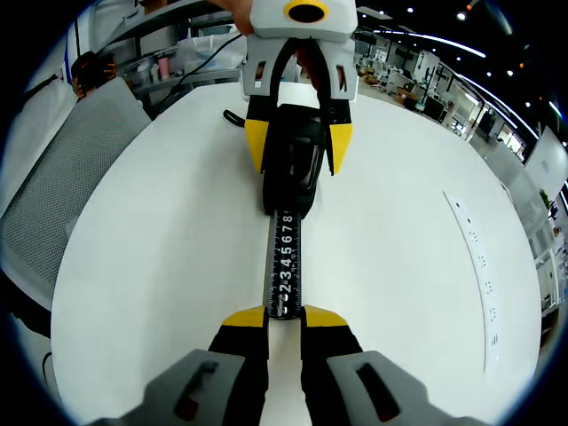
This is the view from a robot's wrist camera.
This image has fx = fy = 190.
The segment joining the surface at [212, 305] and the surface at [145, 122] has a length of 41.9 centimetres.
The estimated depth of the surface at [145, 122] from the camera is 29.0 centimetres.
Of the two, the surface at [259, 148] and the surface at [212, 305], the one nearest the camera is the surface at [212, 305].
